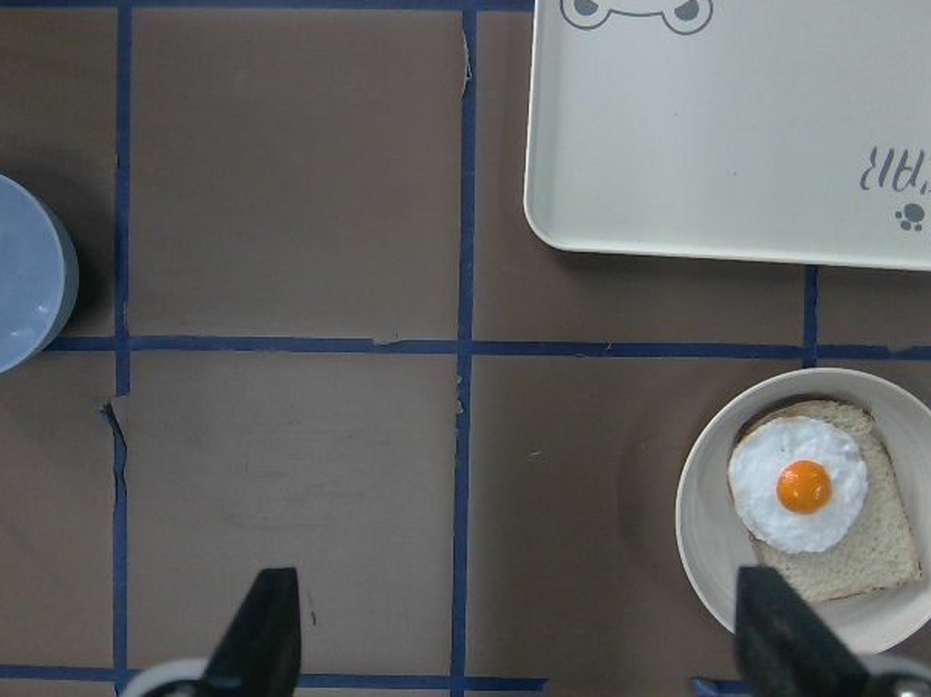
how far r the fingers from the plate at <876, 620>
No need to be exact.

Around 45 centimeters to the plate at <876, 620>.

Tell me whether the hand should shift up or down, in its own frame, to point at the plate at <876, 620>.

For pointing at the plate at <876, 620>, the required vertical shift in the gripper's frame is down.

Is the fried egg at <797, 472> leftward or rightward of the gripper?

Right, as far as I can tell.

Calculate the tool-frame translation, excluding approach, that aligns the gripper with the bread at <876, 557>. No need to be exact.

The sideways and vertical offset from the gripper's axis to the bread at <876, 557> is 27 centimeters right and 13 centimeters down.

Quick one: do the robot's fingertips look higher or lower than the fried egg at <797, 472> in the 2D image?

The robot's fingertips are lower in the 2D image.

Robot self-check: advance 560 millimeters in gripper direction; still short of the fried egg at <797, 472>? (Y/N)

N.

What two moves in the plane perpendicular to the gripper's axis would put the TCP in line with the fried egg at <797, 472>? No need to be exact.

Move the gripper 21 centimeters right and 7 centimeters down.

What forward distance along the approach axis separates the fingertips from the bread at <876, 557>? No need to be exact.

Estimated 31 centimeters.

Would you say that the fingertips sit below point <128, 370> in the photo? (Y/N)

Y.

